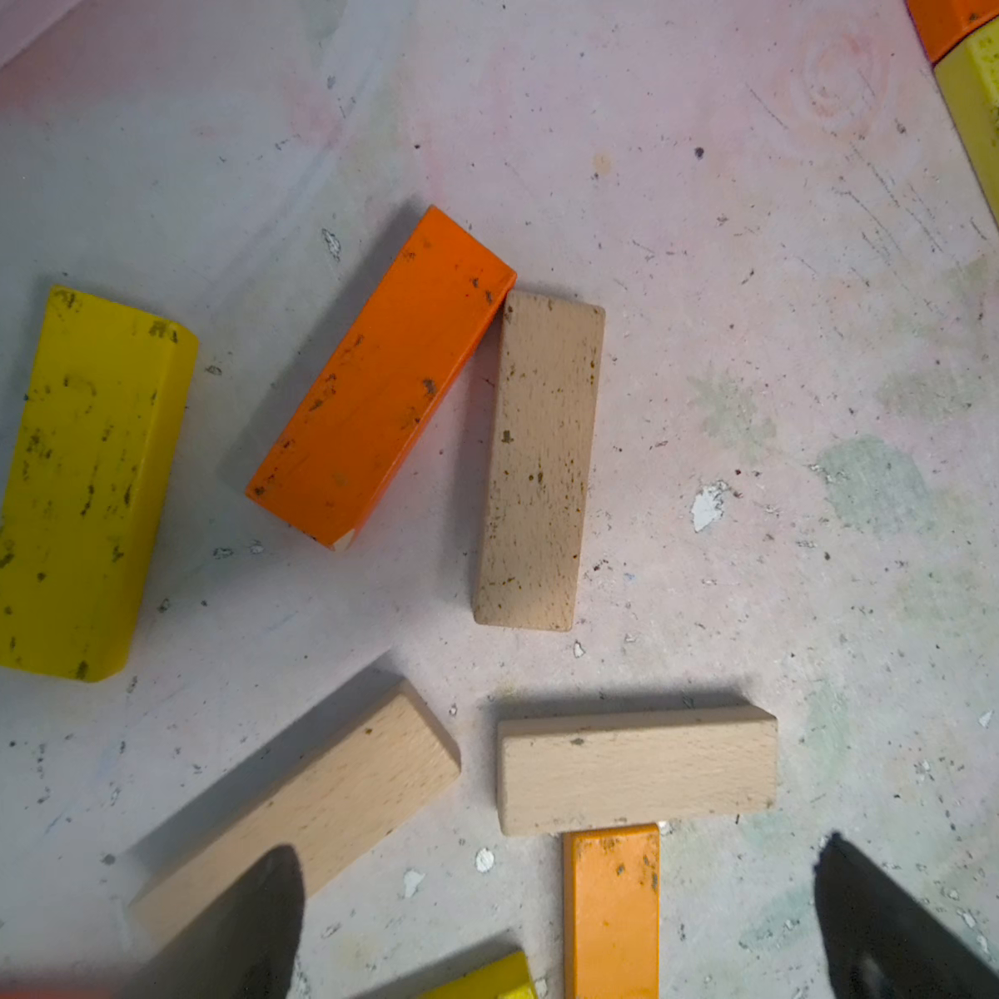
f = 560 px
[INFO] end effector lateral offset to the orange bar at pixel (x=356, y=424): left 5.4 centimeters
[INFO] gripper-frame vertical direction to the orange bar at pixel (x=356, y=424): up
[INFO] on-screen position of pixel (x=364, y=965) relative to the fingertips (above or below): below
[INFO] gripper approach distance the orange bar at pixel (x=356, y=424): 8.4 centimeters
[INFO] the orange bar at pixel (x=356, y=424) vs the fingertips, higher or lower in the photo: higher
